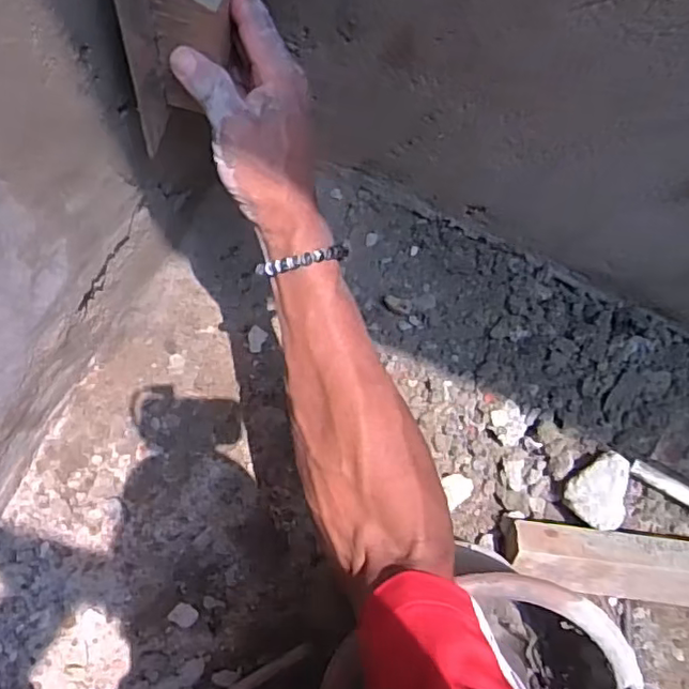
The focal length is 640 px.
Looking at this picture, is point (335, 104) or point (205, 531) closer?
point (335, 104)

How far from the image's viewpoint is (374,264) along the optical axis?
70.2 centimetres

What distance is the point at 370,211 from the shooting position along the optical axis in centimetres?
69.0

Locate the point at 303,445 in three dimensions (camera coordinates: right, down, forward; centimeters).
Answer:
(-2.7, 6.6, 41.3)

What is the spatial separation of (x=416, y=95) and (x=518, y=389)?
1.048 feet

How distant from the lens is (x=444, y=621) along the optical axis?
33.0 cm

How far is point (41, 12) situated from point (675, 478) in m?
0.688

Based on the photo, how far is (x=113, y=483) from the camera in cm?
64.4

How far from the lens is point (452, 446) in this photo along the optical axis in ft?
2.196

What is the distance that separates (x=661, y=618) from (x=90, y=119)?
27.54 inches

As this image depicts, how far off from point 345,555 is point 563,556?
0.296m

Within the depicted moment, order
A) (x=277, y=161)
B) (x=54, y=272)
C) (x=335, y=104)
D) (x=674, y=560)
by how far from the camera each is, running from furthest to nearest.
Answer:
(x=674, y=560) > (x=335, y=104) > (x=54, y=272) > (x=277, y=161)

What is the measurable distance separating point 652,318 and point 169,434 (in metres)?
0.512

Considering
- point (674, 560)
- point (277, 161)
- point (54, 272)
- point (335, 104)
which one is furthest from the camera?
point (674, 560)

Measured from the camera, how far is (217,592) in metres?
0.626

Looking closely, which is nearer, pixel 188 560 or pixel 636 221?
pixel 636 221

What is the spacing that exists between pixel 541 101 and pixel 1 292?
380 millimetres

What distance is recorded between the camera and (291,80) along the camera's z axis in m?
0.390

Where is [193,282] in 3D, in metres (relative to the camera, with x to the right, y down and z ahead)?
(-0.158, -0.063, 0.671)

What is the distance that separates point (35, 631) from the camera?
2.052 feet

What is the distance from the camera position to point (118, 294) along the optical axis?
60.6cm

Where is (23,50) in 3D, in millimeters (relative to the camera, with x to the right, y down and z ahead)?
(-156, -141, 318)

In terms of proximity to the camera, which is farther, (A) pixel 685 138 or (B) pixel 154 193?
(B) pixel 154 193
